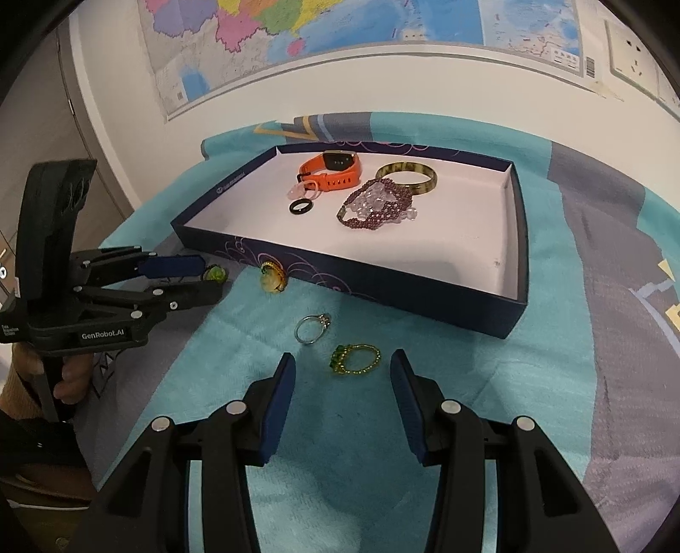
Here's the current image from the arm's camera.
Which one is farther, camera-wise: pixel (163, 227) or pixel (296, 453)?
(A) pixel (163, 227) (B) pixel (296, 453)
Answer: (A)
Does pixel (258, 270) lie farther from the camera than pixel (247, 86)?
(A) Yes (B) No
Answer: (B)
What's the range from the camera to pixel (509, 107)?
(A) 10.2 centimeters (B) 44.4 centimeters (C) 21.3 centimeters
Answer: (C)
Estimate the camera's range to pixel (324, 384).
(A) 6.1 centimeters (B) 12.6 centimeters
Answer: (B)
How far off is pixel (392, 101) from whoever took this picture?
(A) 14.2 centimeters (B) 20.3 centimeters (C) 29.1 centimeters (D) 10.0 centimeters
Answer: (C)
What distance separates pixel (247, 86) from pixel (258, 270)?
(A) 42.6 centimeters (B) 9.7 centimeters (C) 20.3 centimeters (D) 89.4 centimeters
Answer: (A)
If you stretched a string from pixel (392, 101) straight to pixel (324, 384), how long would it be?
(A) 36.7 centimeters (B) 20.7 centimeters
Answer: (A)
